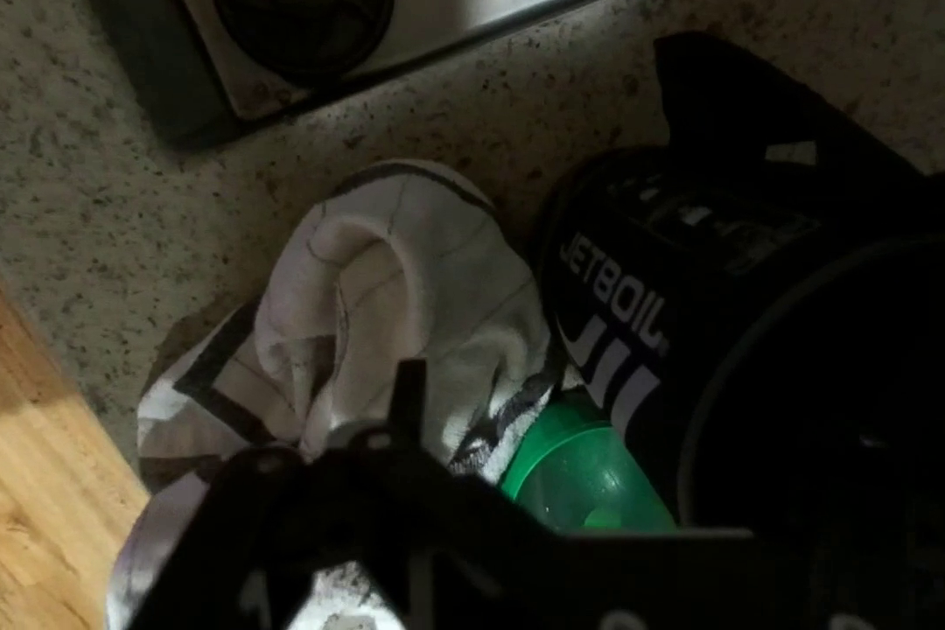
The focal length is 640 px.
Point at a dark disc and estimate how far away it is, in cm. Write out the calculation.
Location: (311, 38)
Endpoints: (237, 43), (378, 43)
Size in pixels = 378 - 237 = 141 px
True size ≈ 8.4 cm
Distance from the camera = focal length * true size / size in pixels = 640 * 8.4 / 141 = 38.1 cm
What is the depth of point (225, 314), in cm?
29.4
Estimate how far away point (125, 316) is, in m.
0.288
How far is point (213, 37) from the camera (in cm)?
38.4
